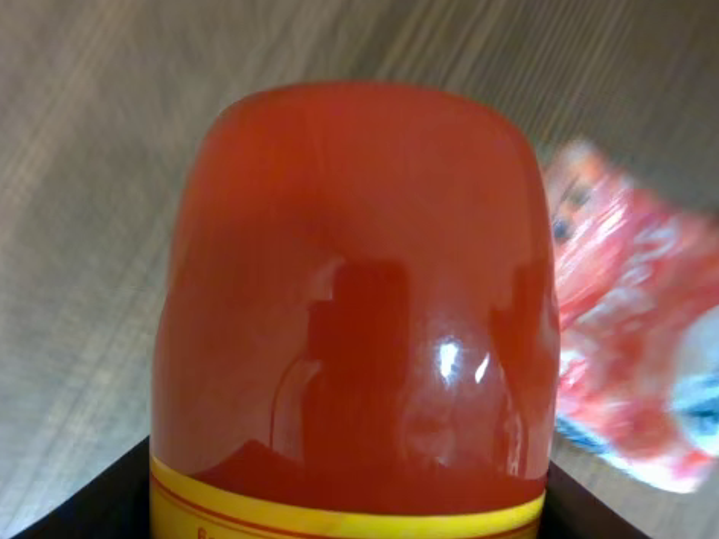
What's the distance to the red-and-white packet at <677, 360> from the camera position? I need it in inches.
approx. 4.5 in
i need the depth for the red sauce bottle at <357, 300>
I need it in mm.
approx. 62 mm
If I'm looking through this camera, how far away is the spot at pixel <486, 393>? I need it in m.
approx. 0.065 m
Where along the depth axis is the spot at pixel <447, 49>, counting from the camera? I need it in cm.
approx. 13.7 cm
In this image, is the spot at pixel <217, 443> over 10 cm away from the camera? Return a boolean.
false
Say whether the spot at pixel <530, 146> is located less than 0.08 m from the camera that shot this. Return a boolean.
false
